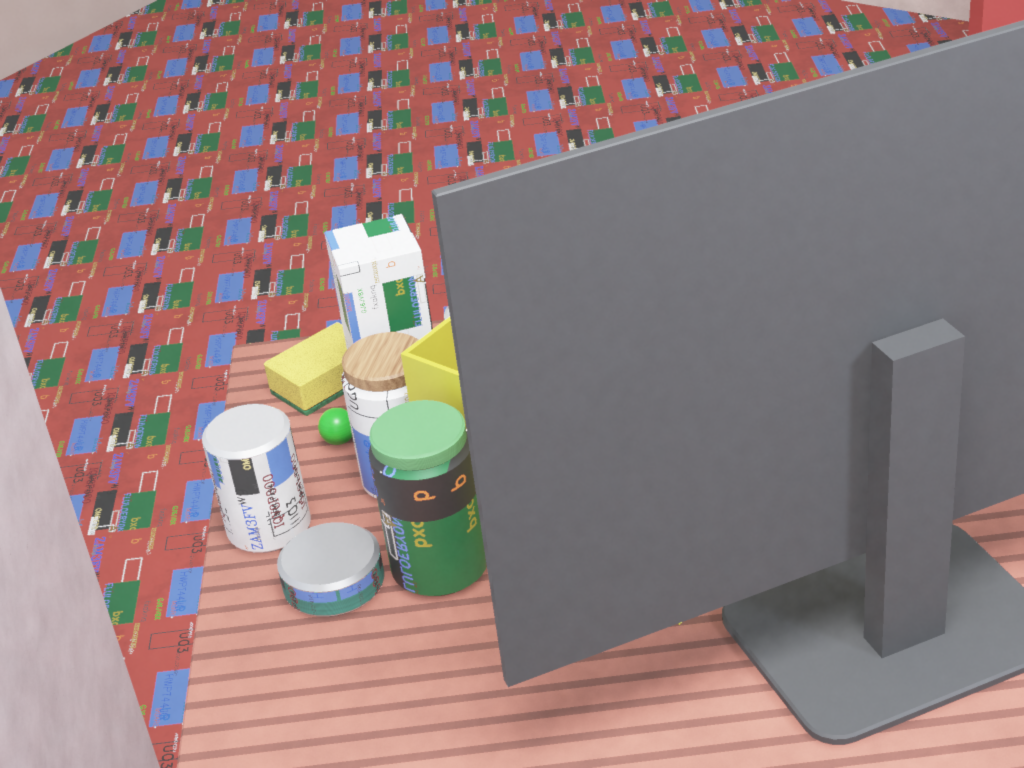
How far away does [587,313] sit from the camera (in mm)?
984

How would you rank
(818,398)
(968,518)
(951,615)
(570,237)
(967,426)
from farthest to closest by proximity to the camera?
(968,518) > (951,615) > (967,426) > (818,398) > (570,237)

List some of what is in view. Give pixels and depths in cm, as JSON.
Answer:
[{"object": "jar", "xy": [427, 497], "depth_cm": 127.5}, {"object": "monitor", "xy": [760, 383], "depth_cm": 106.8}]

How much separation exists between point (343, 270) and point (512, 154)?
2.343 meters

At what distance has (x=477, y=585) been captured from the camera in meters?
1.348

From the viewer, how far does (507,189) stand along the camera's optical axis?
3.010ft

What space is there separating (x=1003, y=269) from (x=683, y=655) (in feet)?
1.251

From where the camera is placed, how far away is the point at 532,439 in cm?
101.7

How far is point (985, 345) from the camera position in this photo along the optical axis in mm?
1132

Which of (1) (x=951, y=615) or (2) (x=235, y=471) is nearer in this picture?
(1) (x=951, y=615)

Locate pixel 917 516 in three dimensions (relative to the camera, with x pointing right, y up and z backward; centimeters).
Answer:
(28.5, -9.3, -115.5)

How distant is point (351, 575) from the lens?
1.321 metres

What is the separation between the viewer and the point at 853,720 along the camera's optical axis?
117.5 centimetres

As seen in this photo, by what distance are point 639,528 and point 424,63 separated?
3202 mm

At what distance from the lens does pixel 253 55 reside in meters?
4.301

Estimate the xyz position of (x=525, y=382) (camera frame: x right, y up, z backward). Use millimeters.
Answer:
(8, 1, -992)

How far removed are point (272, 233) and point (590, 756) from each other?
246.5cm

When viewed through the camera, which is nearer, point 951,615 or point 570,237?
point 570,237
